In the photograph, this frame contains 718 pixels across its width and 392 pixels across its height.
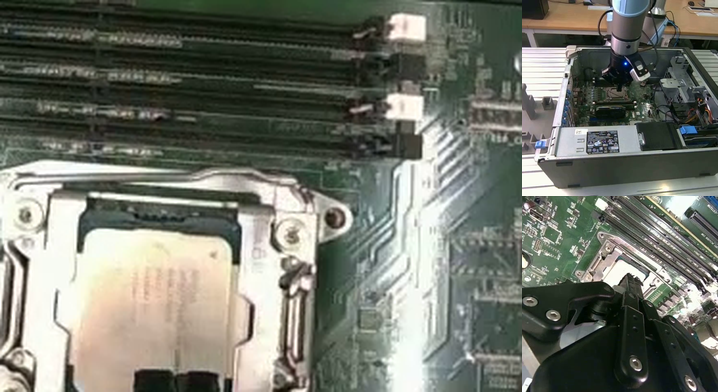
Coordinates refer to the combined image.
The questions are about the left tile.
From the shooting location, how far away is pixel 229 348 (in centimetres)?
20.1

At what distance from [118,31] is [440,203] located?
9.9 centimetres

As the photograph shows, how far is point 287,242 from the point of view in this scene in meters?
0.205

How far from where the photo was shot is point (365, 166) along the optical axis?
0.215 meters

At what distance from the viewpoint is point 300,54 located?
20.9cm

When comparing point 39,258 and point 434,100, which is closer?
point 39,258

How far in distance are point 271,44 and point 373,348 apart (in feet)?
0.279

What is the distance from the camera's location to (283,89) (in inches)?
8.22

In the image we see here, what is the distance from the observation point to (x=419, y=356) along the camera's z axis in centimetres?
21.7

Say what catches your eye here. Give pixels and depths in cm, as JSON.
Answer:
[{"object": "socket", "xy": [160, 298], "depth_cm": 19.7}, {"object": "cpu cover", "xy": [37, 298], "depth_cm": 19.3}]

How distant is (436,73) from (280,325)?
8.1 cm

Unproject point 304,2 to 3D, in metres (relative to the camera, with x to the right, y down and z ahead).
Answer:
(0.012, -0.053, 0.210)

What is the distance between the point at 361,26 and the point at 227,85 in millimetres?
40

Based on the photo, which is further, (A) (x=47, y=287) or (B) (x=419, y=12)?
(B) (x=419, y=12)

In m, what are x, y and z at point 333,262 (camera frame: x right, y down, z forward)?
(0.018, 0.017, 0.213)

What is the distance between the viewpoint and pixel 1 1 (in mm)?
196

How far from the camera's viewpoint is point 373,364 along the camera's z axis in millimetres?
215
